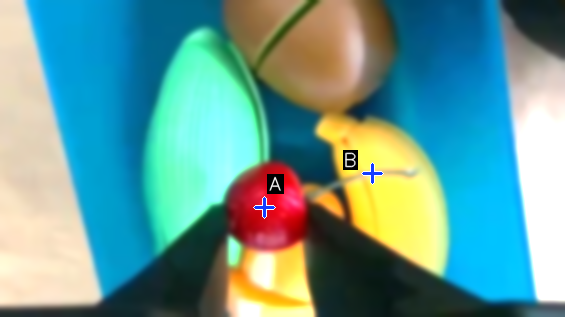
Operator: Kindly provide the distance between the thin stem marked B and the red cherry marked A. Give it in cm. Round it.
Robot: 7
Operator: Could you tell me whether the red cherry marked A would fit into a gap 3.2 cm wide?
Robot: yes
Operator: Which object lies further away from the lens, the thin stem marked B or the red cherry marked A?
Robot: thin stem
